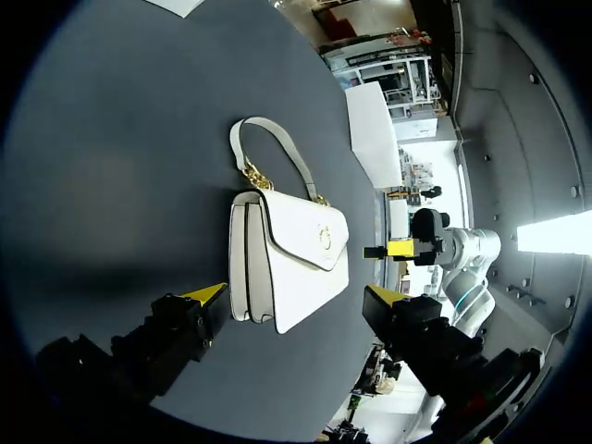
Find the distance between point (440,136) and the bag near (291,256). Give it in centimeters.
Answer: I'd say 590cm.
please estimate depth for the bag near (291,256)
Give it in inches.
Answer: The camera is 7in from the bag near (291,256).
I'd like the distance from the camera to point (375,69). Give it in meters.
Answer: Approximately 2.47m.
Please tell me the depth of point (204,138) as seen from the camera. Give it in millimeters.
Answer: Maybe 170mm.
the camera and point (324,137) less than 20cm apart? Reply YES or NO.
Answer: NO
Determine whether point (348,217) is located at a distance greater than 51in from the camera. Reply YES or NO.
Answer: NO
